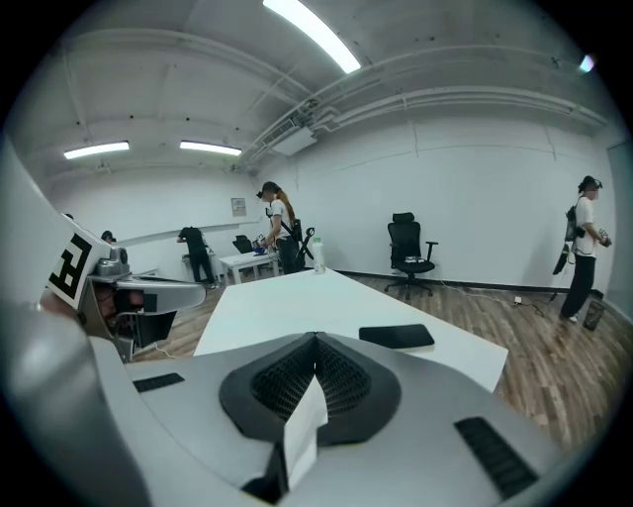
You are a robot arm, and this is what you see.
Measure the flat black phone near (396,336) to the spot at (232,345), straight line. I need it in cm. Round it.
40 centimetres
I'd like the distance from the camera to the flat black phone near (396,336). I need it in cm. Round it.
29 centimetres
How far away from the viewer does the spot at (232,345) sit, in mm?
325 millimetres
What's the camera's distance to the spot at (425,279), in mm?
2183 millimetres
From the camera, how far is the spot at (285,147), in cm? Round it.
273 centimetres
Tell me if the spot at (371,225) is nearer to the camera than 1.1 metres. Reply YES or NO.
NO
